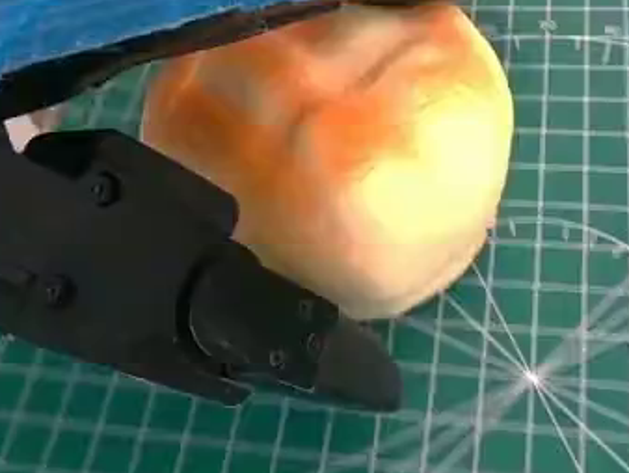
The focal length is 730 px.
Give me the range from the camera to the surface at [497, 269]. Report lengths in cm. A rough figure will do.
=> ~16cm
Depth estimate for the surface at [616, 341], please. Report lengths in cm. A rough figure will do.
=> ~14cm
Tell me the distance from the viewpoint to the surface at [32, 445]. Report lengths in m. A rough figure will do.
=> ~0.17m
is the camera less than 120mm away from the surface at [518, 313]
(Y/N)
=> N
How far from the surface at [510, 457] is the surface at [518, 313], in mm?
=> ~29mm
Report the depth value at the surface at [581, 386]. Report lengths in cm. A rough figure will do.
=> ~14cm
